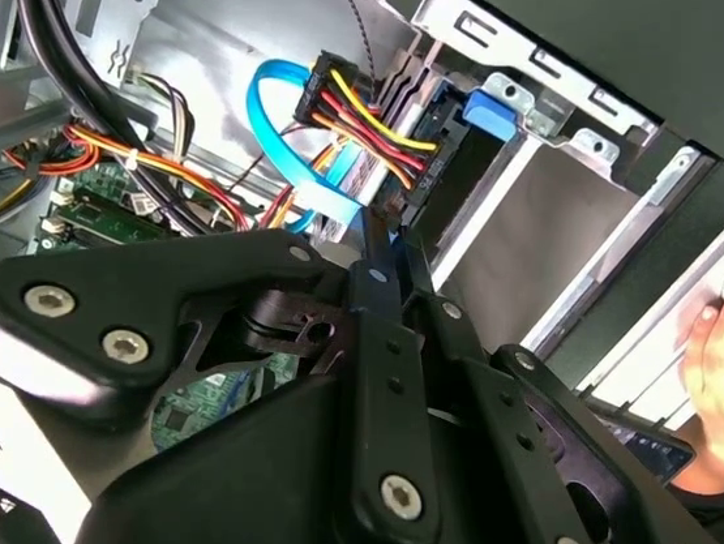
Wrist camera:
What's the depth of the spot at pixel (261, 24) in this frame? Looks like 29.1 cm.
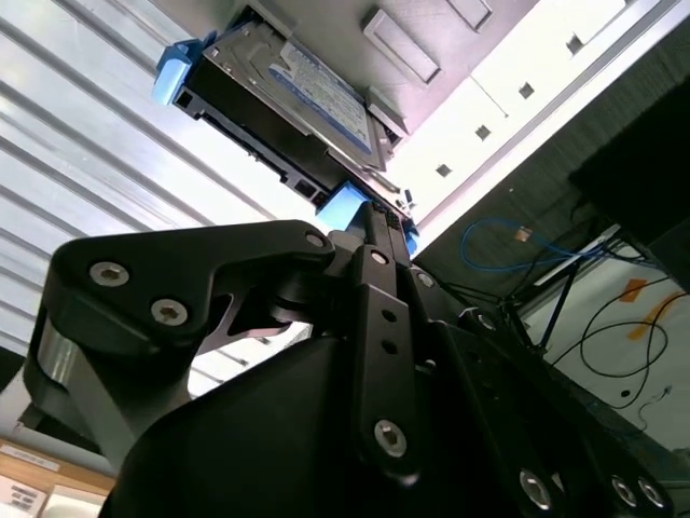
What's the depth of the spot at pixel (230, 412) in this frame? Looks like 6.4 cm.
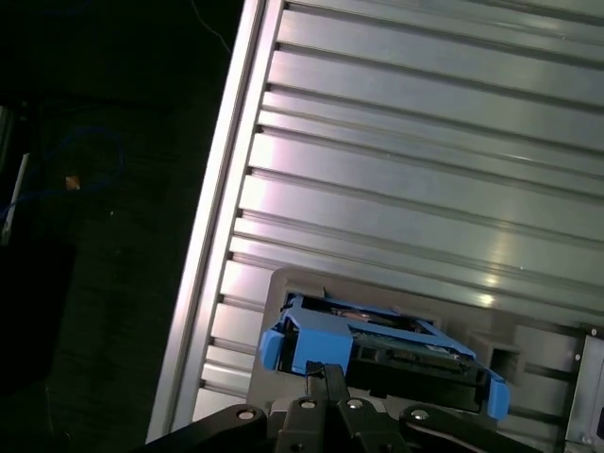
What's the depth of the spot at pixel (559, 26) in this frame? Looks like 33.4 cm.
